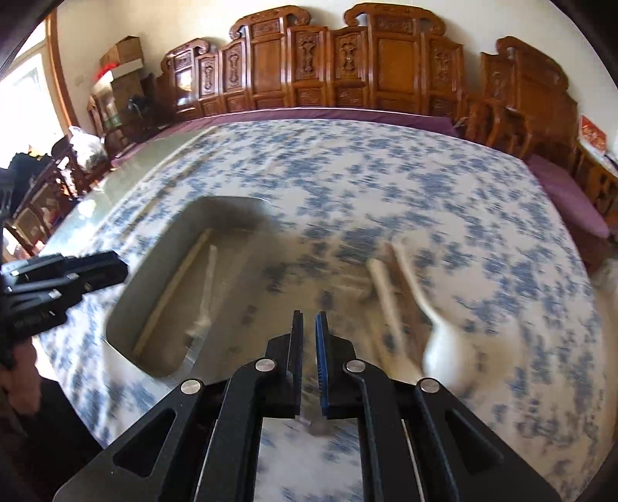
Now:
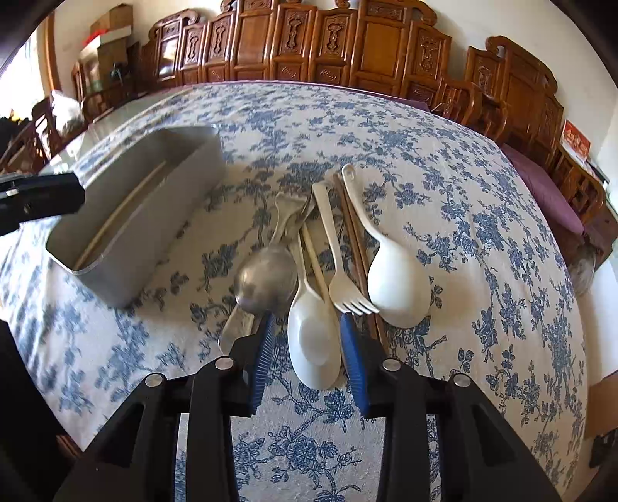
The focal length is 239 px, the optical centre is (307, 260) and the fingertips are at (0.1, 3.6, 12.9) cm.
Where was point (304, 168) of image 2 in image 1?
[356, 237]
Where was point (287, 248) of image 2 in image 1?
[354, 335]
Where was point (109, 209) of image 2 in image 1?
[161, 285]
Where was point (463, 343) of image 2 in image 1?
[498, 399]
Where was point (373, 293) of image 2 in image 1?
[428, 370]
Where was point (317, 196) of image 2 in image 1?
[375, 274]
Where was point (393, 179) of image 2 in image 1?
[440, 240]
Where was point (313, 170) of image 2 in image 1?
[365, 237]
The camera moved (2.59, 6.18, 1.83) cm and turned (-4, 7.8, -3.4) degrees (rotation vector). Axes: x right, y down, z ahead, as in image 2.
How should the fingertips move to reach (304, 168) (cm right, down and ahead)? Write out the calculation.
Match in image 1: (356, 237)
Lens distortion: too large to triangulate
Estimated depth ≈ 26.0 cm
Right of the camera ≈ -0.4 cm
Down from the camera ≈ -10.6 cm
Offset = (right, down, depth) - fingertips = (-0.4, -10.6, 26.0) - (0.1, 3.6, 12.9) = (-0.5, -14.2, 13.1) cm
Between the fingers? no
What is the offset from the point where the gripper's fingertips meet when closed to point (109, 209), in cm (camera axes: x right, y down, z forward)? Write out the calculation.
Match in image 1: (161, 285)
Lens distortion: too large to triangulate
Estimated depth ≈ 20.1 cm
Right of the camera ≈ -23.1 cm
Down from the camera ≈ -6.0 cm
Offset = (right, down, depth) - fingertips = (-23.1, -6.0, 20.1) - (0.1, 3.6, 12.9) = (-23.2, -9.6, 7.2) cm
Between the fingers? no
